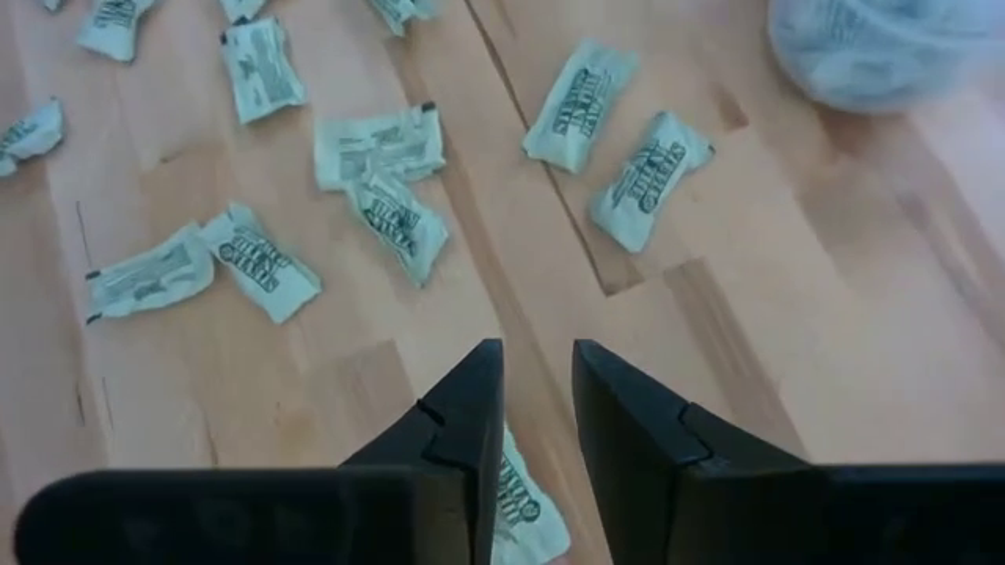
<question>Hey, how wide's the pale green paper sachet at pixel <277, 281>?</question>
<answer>Approximately 0.023 metres</answer>
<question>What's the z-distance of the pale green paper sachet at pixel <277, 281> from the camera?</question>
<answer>Approximately 0.218 metres</answer>
